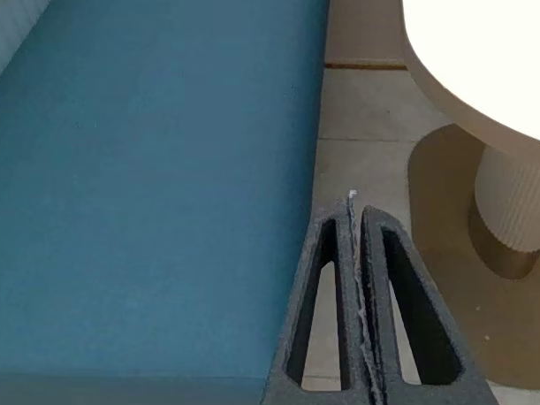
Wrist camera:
- From where the camera is, is the point at (236, 328) the more distant one compared to the point at (381, 195)?
= no
- How far does the point at (150, 354) lie from the point of view of this shot in m? Number only.
= 0.592
- how far away is the point at (168, 363) from the camera in this shot
Give it in m. Number only.
= 0.584
- From this vantage point, how far off is the point at (288, 211) in m? Number only.
= 0.721
- Now determine: the point at (70, 57) or the point at (277, 295), which is farther from the camera?
= point at (70, 57)
- I need the actual distance from the point at (236, 328) to the point at (288, 211), not the on-screen one. Give it in m. Number only.
= 0.177
- Give me the direct distance from the point at (168, 363) to the point at (277, 295). Give it in m. Number only.
= 0.140
